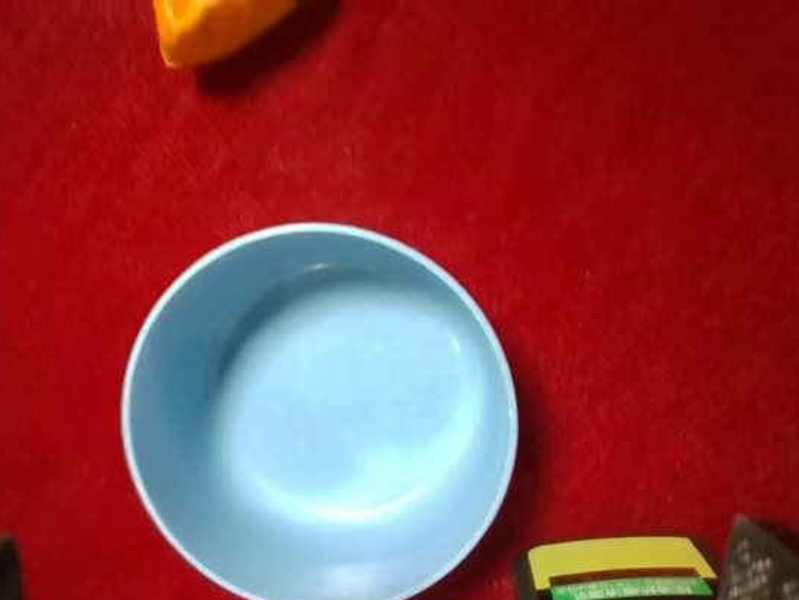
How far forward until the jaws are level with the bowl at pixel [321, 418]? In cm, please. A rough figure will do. 17 centimetres
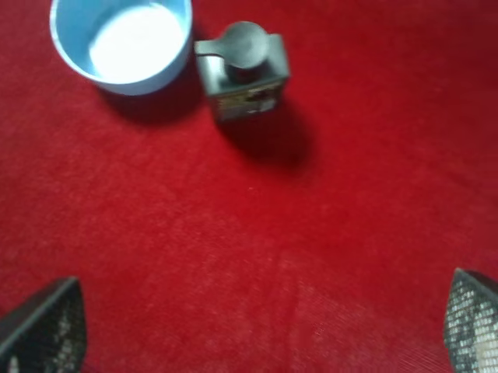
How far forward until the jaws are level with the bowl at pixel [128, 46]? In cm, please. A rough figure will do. 36 centimetres
